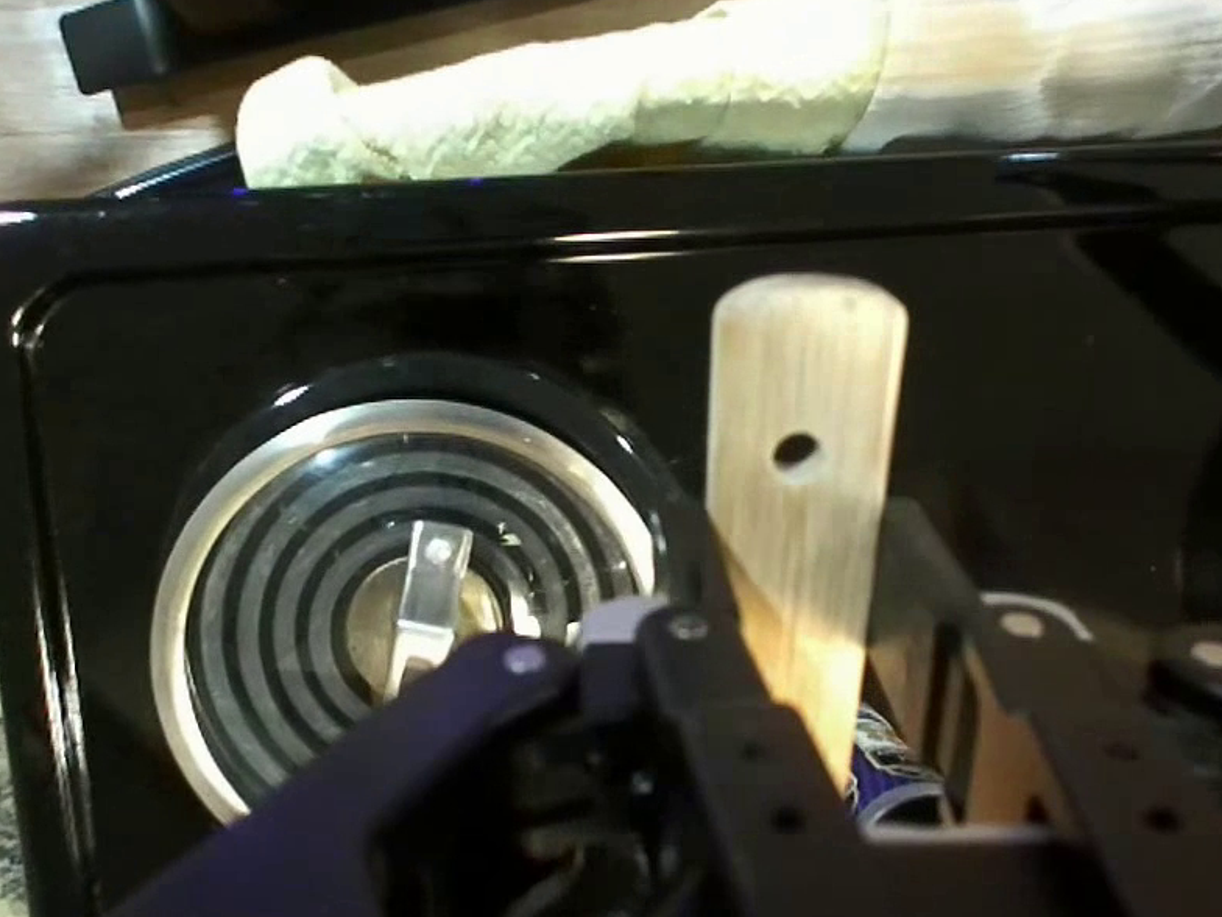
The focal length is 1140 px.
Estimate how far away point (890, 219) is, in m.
0.40
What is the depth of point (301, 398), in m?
0.38
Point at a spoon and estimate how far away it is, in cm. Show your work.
Pixel: (811, 393)
Opposite edges: (708, 513), (878, 535)
Size in the image = √((878 − 708)² + (535 − 513)²) = 171 px
True size ≈ 2.5 cm
Distance = focal length × true size / size in the image = 1140 × 2.5 / 171 = 16.7 cm
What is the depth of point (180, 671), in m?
0.38
